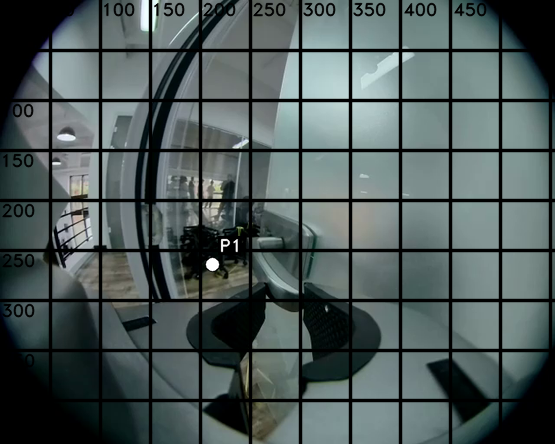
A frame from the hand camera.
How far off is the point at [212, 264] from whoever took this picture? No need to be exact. 1.5 metres
